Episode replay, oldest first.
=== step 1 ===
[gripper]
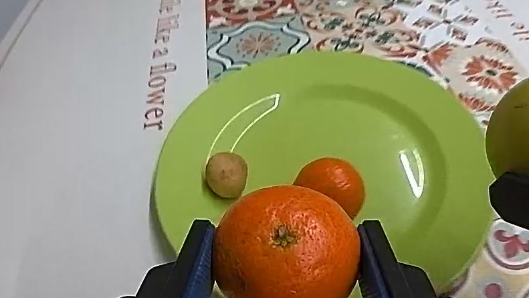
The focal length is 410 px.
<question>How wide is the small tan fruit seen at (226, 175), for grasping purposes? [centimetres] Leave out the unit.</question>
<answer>2.6</answer>
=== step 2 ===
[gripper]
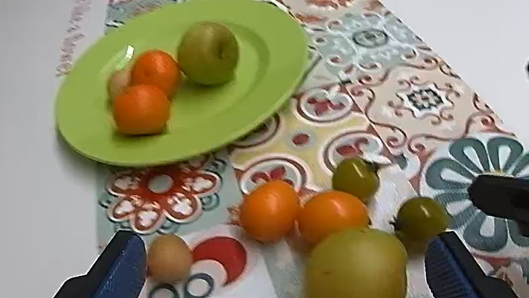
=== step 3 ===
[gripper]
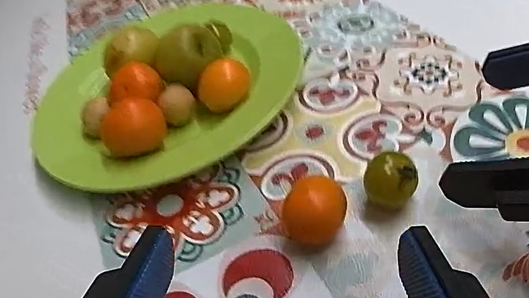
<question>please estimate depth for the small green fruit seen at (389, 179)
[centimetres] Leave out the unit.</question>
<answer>19.6</answer>
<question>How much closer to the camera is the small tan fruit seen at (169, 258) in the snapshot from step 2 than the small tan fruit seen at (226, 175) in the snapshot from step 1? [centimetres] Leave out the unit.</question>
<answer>4.1</answer>
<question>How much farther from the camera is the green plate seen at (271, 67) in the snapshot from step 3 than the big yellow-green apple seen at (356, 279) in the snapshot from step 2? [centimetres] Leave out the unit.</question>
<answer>13.0</answer>
